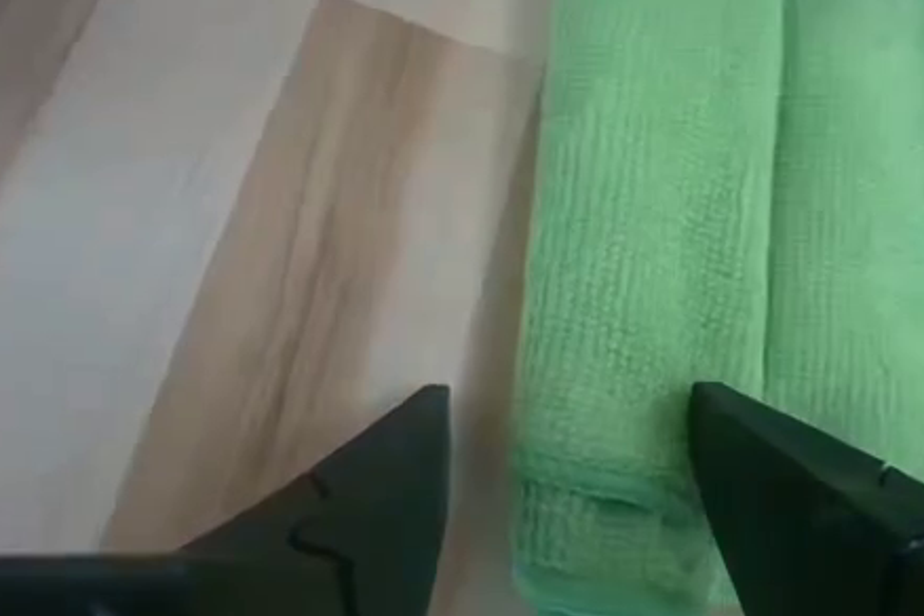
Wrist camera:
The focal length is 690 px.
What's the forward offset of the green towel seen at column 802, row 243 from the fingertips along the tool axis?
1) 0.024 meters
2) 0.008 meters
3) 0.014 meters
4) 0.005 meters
1)
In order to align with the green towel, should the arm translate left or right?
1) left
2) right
2)
